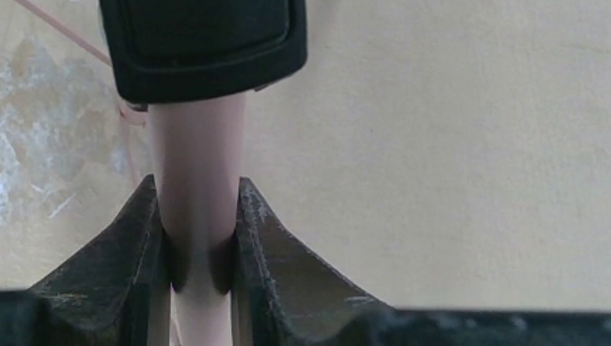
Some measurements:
is the surface at (x=353, y=69) further away than 81 centimeters from cam
True or false?
false

In the actual world, the surface at (x=438, y=208) is how far from the surface at (x=50, y=21)? Reply in plain English.
roughly 24.6 centimeters

Which is further off, the surface at (x=188, y=38) or the surface at (x=552, y=62)? Reply in plain English.
Looks like the surface at (x=552, y=62).

the camera and the surface at (x=328, y=2) more than 80 centimeters apart? True or false?
false

which one is more distant the surface at (x=50, y=21) or the surface at (x=407, y=14)
Reply in plain English.
The surface at (x=407, y=14) is deeper.

the camera and the surface at (x=438, y=208) more than 20 centimeters apart? True or false?
true

